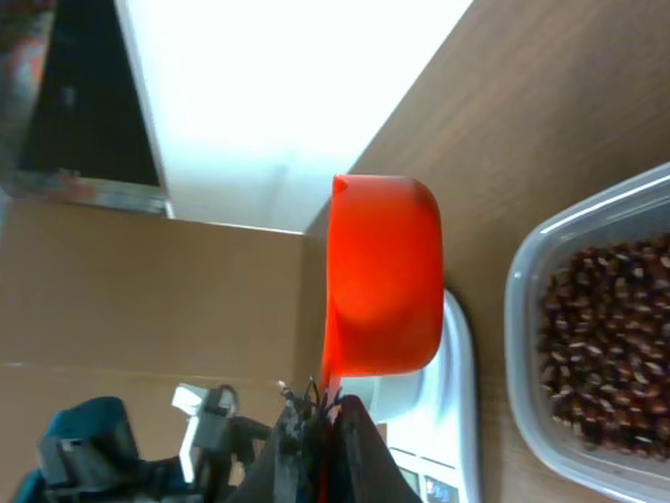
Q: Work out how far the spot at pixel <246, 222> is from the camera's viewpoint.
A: 123.7 cm.
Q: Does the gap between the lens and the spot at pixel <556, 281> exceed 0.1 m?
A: Yes.
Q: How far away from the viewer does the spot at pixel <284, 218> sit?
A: 118.0 cm.
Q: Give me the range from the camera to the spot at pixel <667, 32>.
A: 25.0 cm.
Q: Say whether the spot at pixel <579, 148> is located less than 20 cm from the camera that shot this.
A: No.
